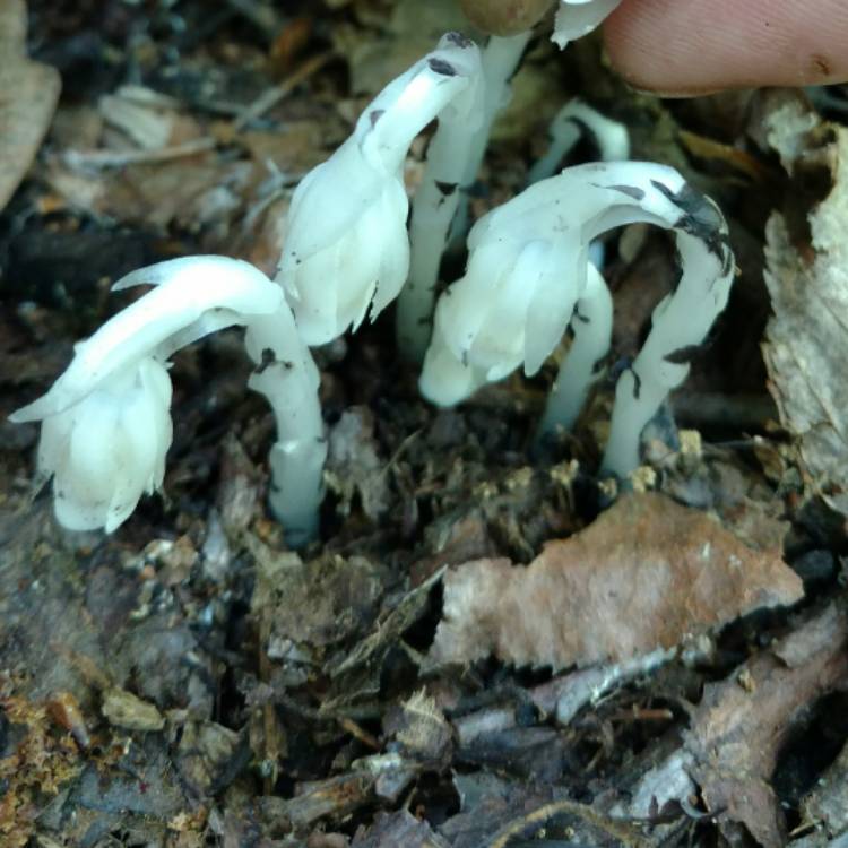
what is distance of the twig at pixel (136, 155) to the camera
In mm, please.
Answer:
188 mm
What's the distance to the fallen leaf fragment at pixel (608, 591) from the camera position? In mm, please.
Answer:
152 mm
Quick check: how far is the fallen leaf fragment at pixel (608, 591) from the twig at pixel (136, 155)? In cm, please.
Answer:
7.5 cm
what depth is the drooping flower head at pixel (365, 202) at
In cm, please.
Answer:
13.3 cm
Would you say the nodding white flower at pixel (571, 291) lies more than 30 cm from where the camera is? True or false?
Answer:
False
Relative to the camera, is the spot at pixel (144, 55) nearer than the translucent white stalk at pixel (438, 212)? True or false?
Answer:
False
